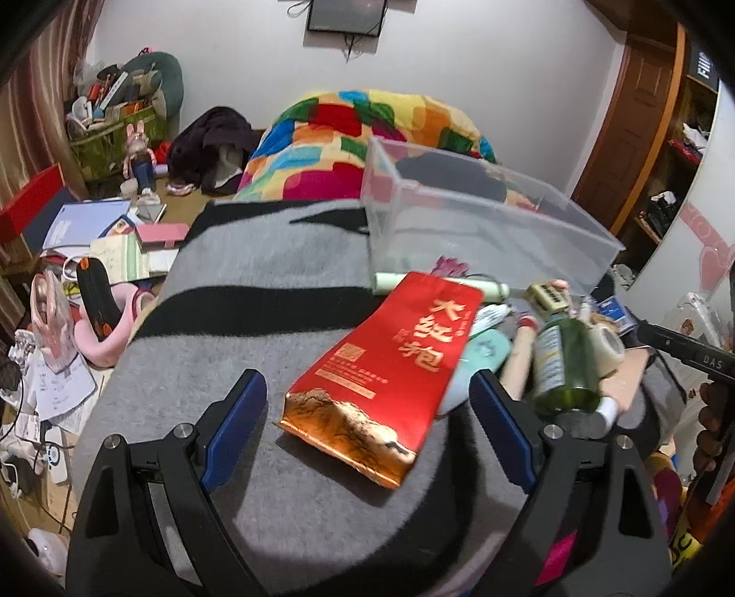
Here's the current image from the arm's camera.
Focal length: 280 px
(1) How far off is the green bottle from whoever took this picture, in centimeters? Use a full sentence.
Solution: The range from the camera to the green bottle is 11.8 cm.
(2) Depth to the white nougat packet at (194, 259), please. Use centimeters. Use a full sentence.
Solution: The camera can't see the white nougat packet from here.
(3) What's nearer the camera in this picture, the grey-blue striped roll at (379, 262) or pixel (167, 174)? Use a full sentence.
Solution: I don't see the grey-blue striped roll anywhere in the frame.
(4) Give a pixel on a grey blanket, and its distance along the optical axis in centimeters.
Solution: (257, 294), 16.7 cm
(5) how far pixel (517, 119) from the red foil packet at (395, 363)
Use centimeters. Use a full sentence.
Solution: From pixel (517, 119) to the red foil packet at (395, 363) it is 218.2 cm.
